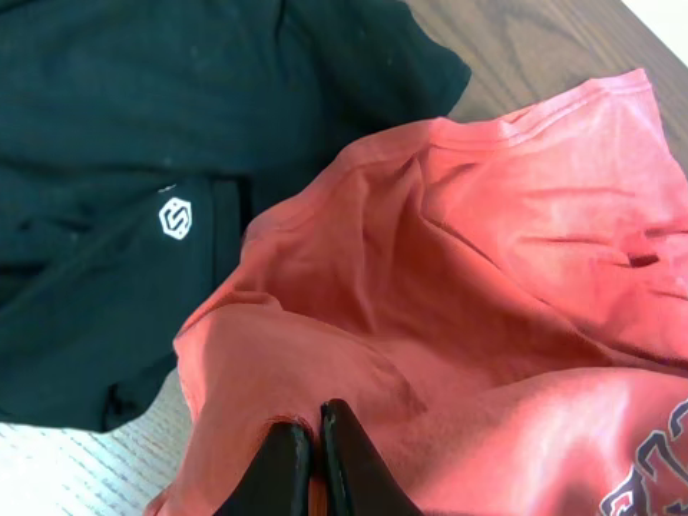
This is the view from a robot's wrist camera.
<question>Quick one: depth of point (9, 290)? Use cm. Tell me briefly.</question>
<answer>Measured from the camera, point (9, 290) is 20.5 cm away.</answer>
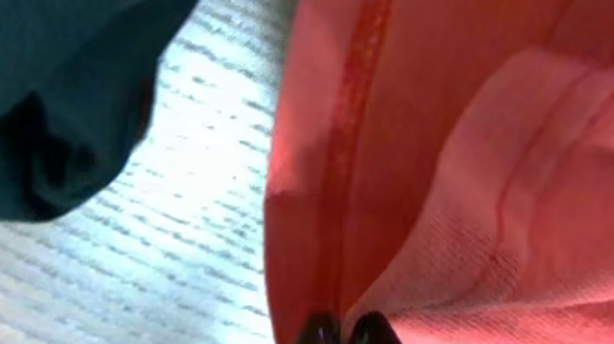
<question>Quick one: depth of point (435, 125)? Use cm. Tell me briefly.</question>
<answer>Measured from the camera, point (435, 125) is 11.5 cm away.</answer>
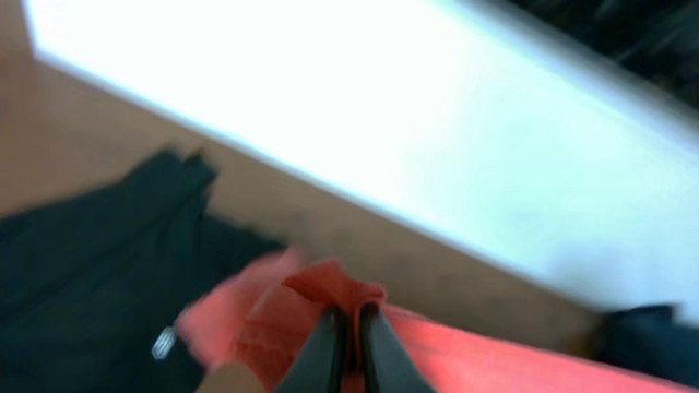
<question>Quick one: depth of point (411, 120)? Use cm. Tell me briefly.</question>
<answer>Measured from the camera, point (411, 120) is 55.7 cm away.</answer>
